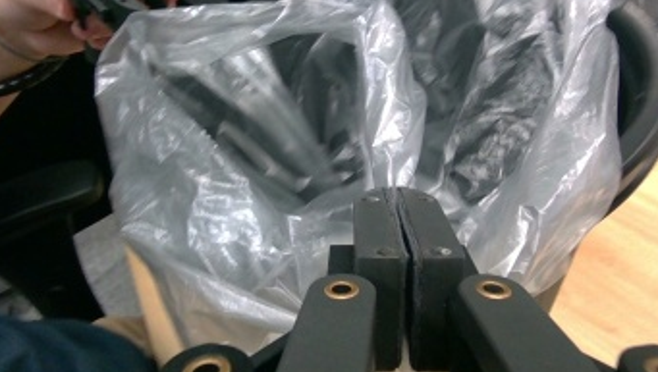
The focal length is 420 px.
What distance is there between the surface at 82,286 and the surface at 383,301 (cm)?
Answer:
60.9
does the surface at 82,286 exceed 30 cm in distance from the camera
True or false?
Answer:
true
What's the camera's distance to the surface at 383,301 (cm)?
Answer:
7.9
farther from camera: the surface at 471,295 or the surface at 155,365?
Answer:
surface at 155,365
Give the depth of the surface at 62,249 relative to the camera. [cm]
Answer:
53.4
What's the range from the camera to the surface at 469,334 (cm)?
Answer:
6.3
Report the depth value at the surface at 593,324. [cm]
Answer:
34.2
